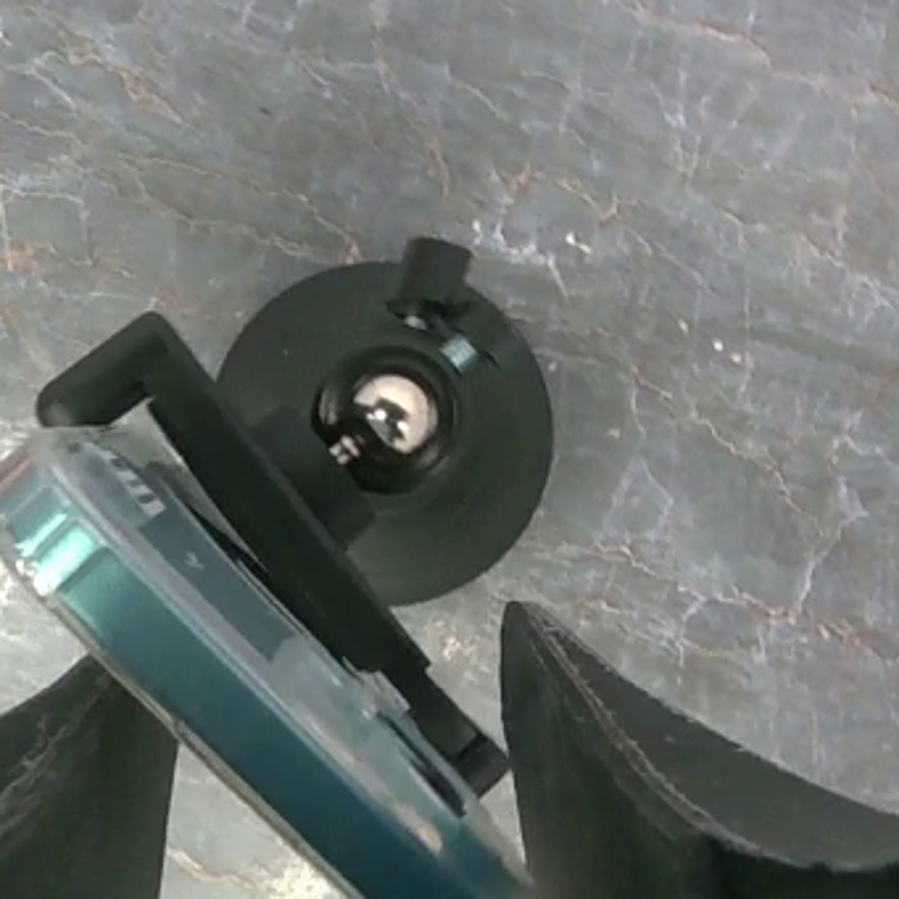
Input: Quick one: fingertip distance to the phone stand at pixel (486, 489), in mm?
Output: roughly 189 millimeters
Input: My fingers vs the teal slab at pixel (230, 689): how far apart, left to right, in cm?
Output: left by 1 centimeter
